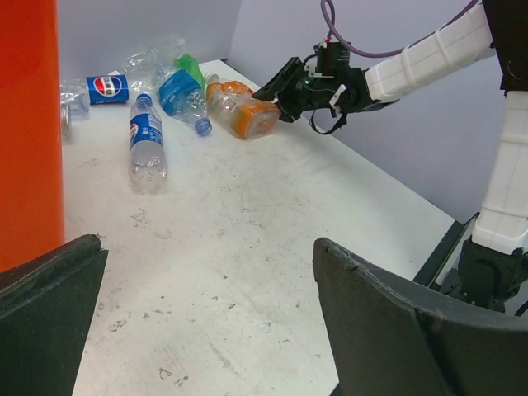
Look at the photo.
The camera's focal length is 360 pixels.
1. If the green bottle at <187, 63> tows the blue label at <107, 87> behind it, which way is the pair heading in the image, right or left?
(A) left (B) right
B
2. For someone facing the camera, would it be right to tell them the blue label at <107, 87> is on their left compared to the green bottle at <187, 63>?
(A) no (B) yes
A
